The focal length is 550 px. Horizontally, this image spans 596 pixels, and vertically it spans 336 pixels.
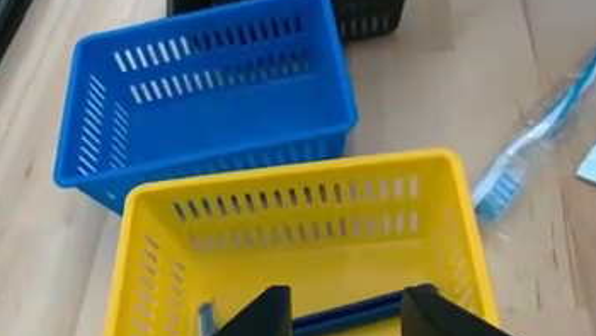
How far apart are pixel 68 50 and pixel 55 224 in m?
0.163

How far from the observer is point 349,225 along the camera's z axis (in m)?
0.275

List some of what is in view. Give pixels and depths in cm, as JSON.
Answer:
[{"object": "dark-handled razor", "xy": [344, 314], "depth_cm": 25.5}, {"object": "yellow bin", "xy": [295, 215], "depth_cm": 26.8}]

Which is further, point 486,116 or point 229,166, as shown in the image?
point 486,116

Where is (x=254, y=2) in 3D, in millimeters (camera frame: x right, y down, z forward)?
(-25, -95, 329)

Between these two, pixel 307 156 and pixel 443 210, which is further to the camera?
pixel 307 156

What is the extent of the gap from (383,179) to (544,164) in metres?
0.105

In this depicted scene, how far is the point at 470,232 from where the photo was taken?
0.701 feet

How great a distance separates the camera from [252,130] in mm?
344

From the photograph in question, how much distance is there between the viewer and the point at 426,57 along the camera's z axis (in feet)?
1.191

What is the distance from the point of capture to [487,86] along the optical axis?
1.115ft

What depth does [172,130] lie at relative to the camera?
354 millimetres

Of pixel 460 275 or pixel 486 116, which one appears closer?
pixel 460 275

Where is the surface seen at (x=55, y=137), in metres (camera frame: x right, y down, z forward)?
(-0.164, -0.020, 0.376)

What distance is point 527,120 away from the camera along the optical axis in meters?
0.319

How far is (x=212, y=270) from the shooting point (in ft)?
0.938

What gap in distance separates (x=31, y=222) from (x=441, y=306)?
1.002 feet

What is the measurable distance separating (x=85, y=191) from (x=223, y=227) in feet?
0.238
